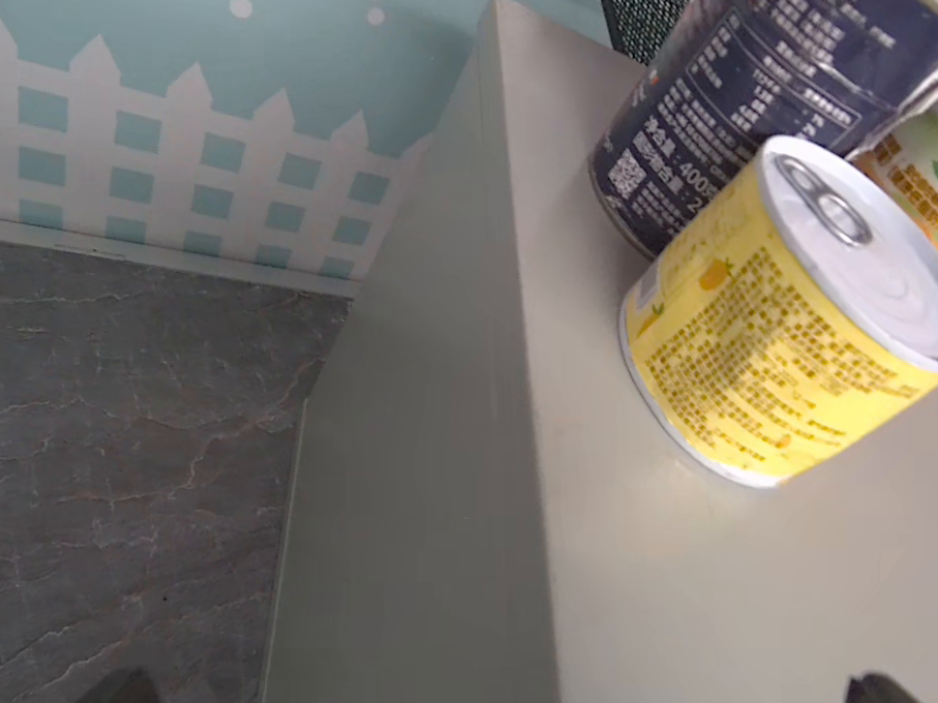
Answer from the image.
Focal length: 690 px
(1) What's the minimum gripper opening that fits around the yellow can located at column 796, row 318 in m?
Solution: roughly 0.096 meters
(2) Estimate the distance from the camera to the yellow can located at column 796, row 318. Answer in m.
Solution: roughly 0.167 meters
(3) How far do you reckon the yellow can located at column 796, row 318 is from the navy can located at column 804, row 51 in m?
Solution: roughly 0.075 meters
